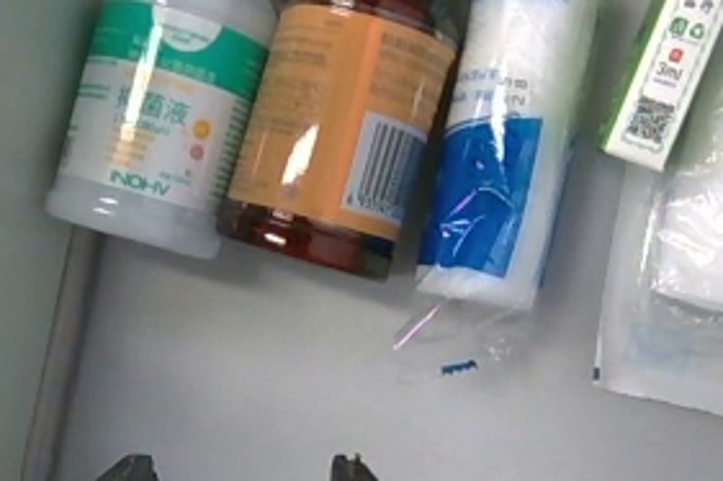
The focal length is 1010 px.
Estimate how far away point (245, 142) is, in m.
0.245
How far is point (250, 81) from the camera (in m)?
0.249
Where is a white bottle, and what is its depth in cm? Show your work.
Location: (186, 24)
Opposite edges: (99, 19), (263, 61)
Apparent size = sqrt((263 - 99)**2 + (61 - 19)**2) = 169 px
True size ~ 4.1 cm
Depth = focal length * true size / apparent size = 1010 * 4.1 / 169 = 24.5 cm
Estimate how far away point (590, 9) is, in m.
0.232
